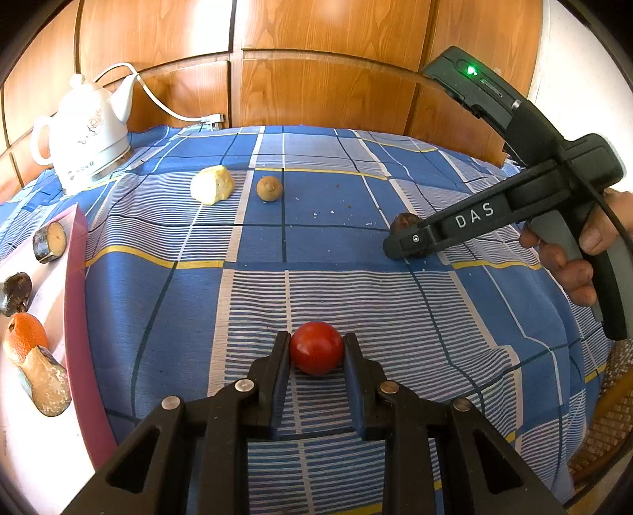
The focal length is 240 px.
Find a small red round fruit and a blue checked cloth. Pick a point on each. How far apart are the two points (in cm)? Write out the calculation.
Small red round fruit: pixel (317, 347), depth ≈ 10.4 cm
Blue checked cloth: pixel (336, 205), depth ≈ 22.3 cm
Gap across the image ≈ 10.0 cm
Depth gap = 22.3 - 10.4 = 11.9 cm
Distance = sqrt(gap across the image^2 + depth gap^2) = sqrt(10.0^2 + 11.9^2) = 15.5 cm
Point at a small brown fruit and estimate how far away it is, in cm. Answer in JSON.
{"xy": [269, 189], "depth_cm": 20.5}
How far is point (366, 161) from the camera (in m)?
0.312
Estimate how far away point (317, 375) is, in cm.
10.7
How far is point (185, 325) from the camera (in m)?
0.121
